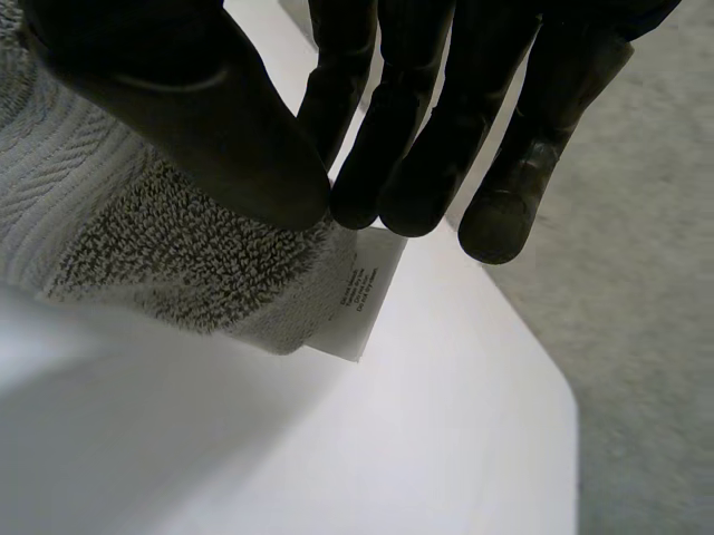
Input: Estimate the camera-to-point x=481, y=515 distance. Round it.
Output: Measured from the camera, point x=481, y=515 is 12 in away.
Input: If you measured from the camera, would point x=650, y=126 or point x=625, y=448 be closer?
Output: Of point x=625, y=448 and point x=650, y=126, the one nearer the lens is point x=650, y=126.
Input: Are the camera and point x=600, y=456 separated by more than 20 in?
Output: Yes
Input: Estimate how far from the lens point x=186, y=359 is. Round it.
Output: The range from the camera to point x=186, y=359 is 8 in.
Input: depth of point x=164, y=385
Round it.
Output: From the lens, point x=164, y=385 is about 8 in away.
